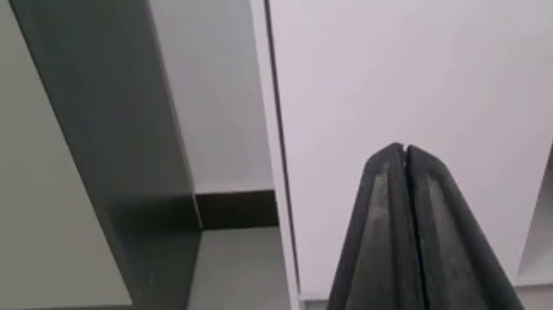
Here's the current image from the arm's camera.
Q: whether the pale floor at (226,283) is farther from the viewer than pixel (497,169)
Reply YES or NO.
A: YES
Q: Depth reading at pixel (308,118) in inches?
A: 19.1
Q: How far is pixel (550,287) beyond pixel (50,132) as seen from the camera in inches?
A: 7.2
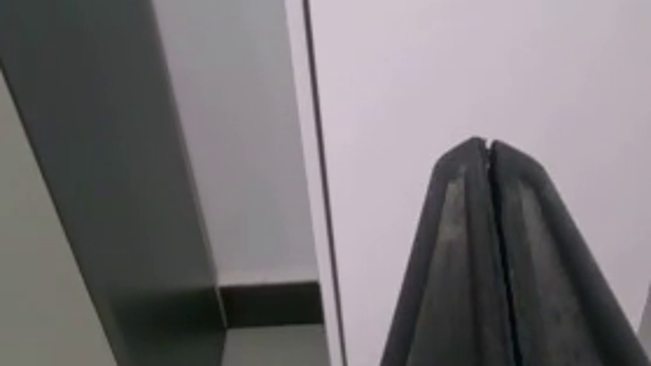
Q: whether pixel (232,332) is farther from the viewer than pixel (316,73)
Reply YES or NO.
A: YES
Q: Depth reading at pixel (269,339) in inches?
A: 38.5
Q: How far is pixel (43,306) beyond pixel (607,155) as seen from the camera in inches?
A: 3.6
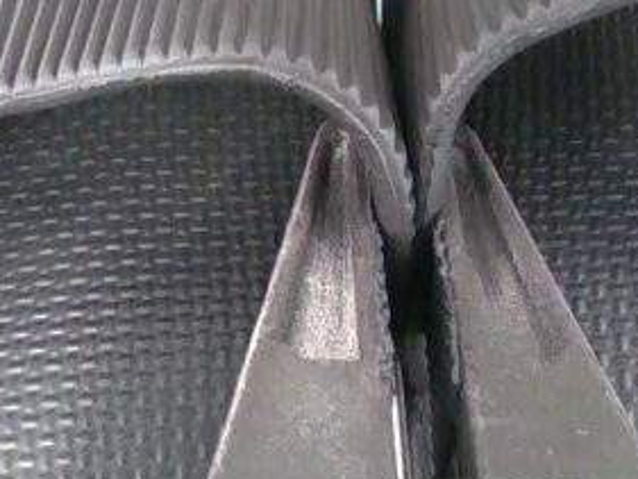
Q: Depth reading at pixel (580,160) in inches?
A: 5.5
